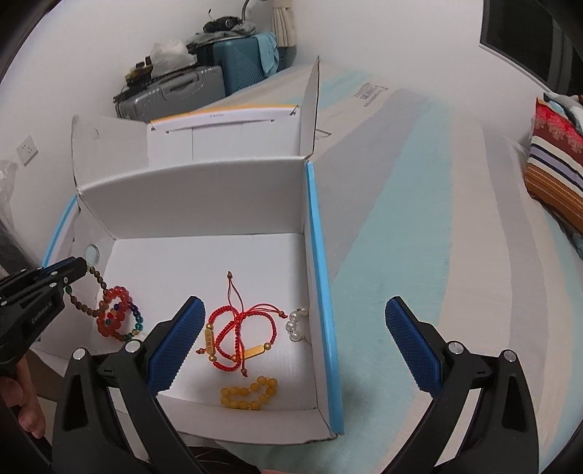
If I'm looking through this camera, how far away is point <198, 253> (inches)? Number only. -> 11.2
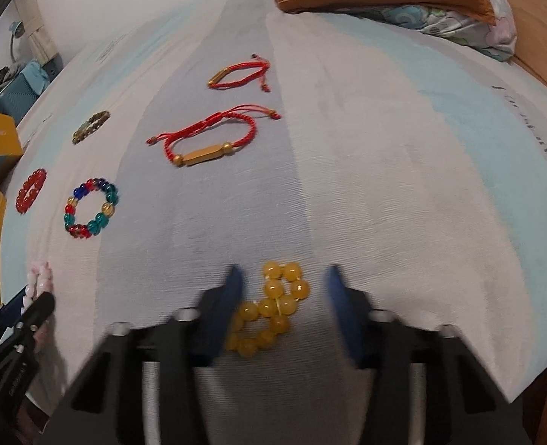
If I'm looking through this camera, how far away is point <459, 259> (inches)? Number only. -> 4.0
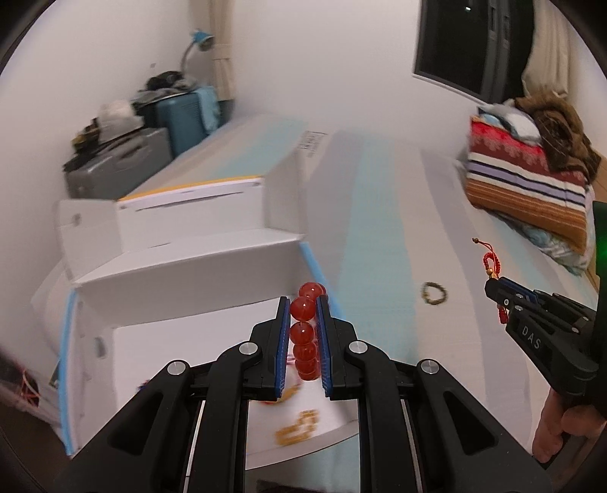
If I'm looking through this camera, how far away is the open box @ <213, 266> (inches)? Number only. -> 10.8
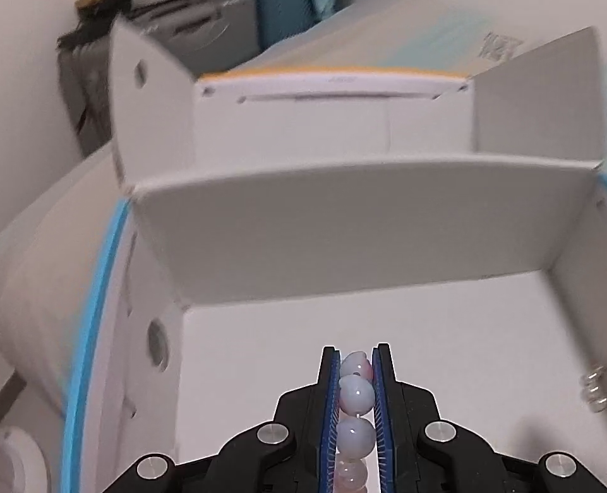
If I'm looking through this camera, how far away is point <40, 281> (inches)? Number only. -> 12.9
